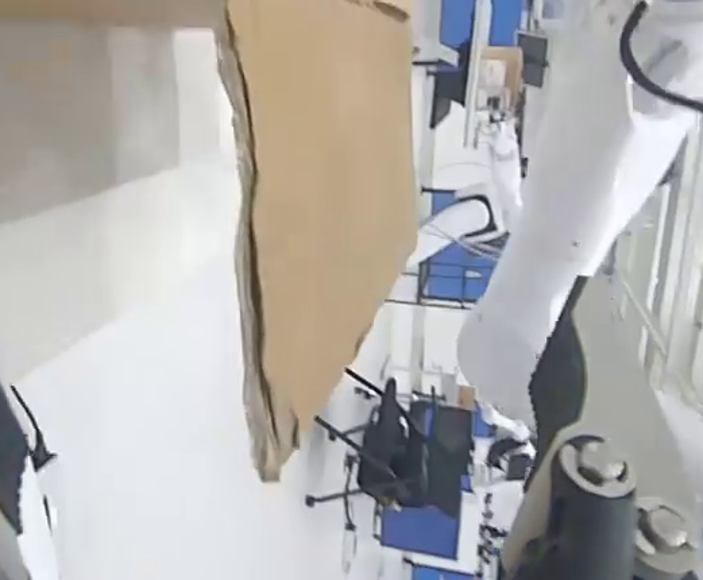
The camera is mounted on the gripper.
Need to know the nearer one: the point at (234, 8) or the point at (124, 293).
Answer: the point at (234, 8)
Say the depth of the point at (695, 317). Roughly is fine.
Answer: roughly 7.7 meters
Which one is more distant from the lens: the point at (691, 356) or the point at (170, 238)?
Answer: the point at (691, 356)
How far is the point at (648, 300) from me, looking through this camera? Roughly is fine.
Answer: roughly 8.0 meters
